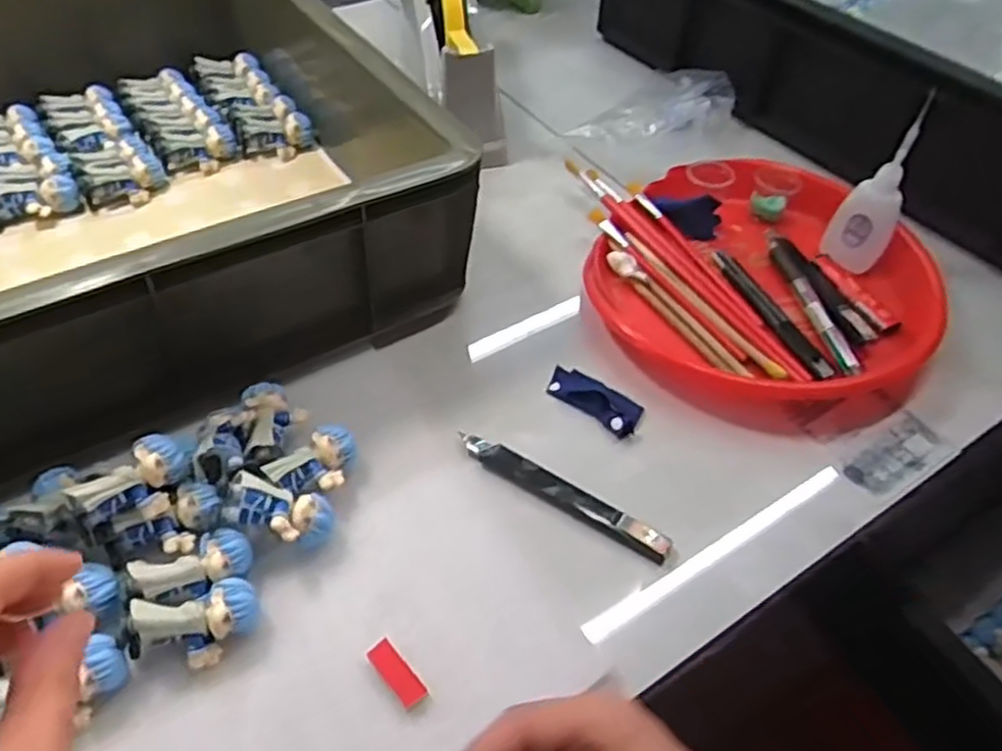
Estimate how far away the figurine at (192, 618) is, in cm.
36.5
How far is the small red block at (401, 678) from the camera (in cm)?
36.6
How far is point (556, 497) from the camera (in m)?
0.436
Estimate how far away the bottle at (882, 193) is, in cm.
54.7
